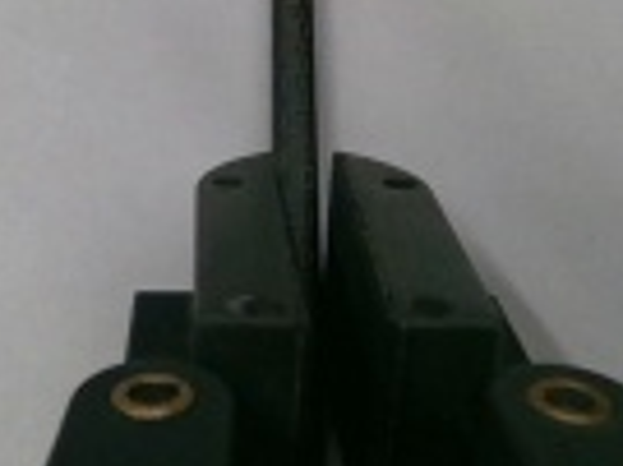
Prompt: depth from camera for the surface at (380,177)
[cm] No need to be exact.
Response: Its depth is about 9 centimeters.

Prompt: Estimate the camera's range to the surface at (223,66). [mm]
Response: 123 millimeters from the camera.

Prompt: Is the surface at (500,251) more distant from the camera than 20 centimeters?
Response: nope

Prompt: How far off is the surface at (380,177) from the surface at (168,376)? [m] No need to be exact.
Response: About 0.03 meters, straight-line.

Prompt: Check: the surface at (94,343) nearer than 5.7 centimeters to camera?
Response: nope

